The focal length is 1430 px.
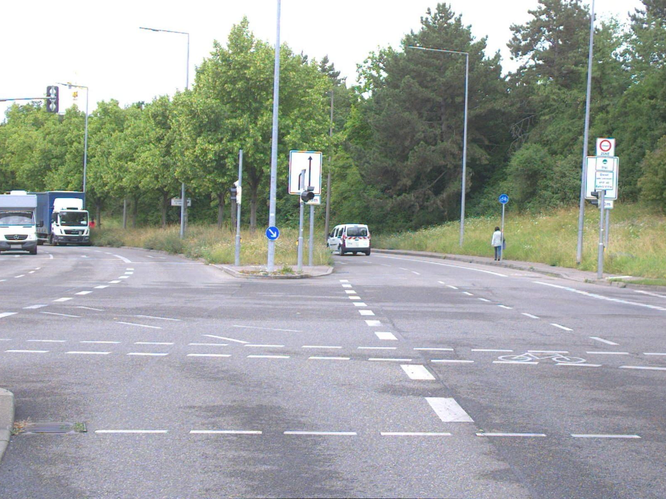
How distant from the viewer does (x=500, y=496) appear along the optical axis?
8164 millimetres

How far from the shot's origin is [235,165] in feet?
203

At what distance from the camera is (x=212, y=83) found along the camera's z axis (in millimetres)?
70338

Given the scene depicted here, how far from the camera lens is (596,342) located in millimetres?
19821

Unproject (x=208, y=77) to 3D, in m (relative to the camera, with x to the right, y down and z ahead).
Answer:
(-6.26, -8.64, 71.83)

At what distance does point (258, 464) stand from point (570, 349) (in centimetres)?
977

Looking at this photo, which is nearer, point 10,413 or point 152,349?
point 10,413

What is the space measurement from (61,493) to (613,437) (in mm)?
4258

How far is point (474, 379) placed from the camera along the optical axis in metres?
14.2

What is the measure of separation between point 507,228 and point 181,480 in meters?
71.3

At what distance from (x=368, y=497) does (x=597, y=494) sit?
1335 millimetres

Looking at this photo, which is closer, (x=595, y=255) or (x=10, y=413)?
(x=10, y=413)

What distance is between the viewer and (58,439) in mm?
10100

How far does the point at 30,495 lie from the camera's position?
26.3ft

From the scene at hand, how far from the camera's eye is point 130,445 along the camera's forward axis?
9.82 metres

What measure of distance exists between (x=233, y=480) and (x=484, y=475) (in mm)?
1550

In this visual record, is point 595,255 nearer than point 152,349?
No

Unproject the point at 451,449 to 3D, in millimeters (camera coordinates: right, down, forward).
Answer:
(811, 1367, 9793)

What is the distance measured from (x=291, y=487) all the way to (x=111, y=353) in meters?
8.55

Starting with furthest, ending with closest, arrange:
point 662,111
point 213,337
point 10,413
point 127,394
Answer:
1. point 662,111
2. point 213,337
3. point 127,394
4. point 10,413

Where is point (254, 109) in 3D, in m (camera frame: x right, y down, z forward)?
(-3.45, -6.12, 62.87)

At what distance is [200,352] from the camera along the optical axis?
657 inches

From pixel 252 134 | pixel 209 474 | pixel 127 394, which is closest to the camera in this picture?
pixel 209 474
